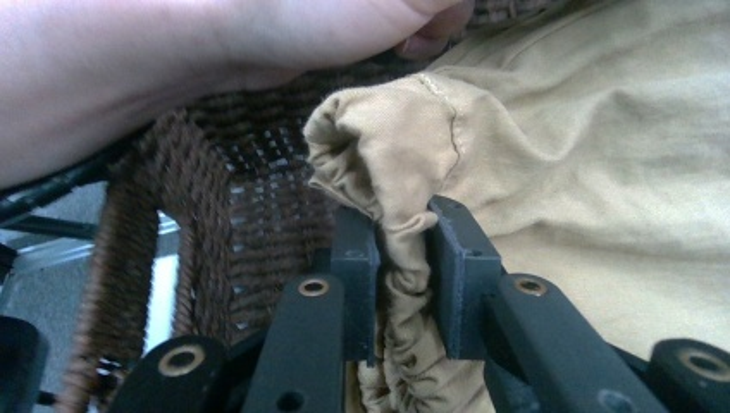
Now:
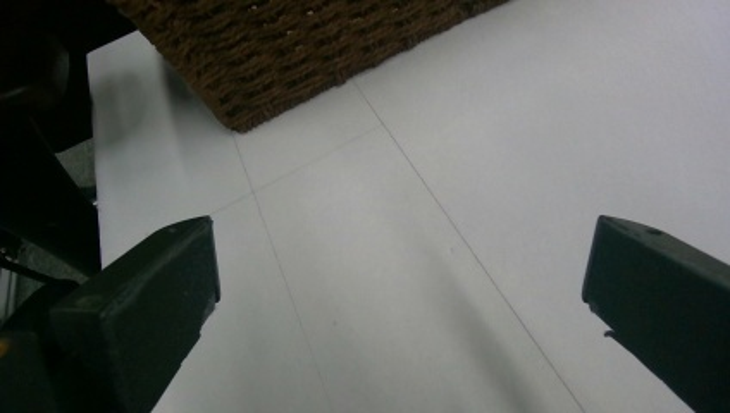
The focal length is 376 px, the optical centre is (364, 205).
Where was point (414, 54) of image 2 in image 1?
out of view
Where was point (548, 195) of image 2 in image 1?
out of view
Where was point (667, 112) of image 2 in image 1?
out of view
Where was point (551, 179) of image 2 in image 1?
out of view
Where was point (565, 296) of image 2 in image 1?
out of view
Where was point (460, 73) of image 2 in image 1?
out of view
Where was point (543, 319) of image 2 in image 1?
out of view
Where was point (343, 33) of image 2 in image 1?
out of view
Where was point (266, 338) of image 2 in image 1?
out of view
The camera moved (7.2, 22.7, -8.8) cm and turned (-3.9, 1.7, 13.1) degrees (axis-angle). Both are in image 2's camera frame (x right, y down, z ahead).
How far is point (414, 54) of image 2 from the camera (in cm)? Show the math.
In image 1: out of view, so can't triangulate
Depth by eye ≈ 26.3 cm
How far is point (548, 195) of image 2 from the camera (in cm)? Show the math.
In image 1: out of view, so can't triangulate
Depth by eye ≈ 19.1 cm
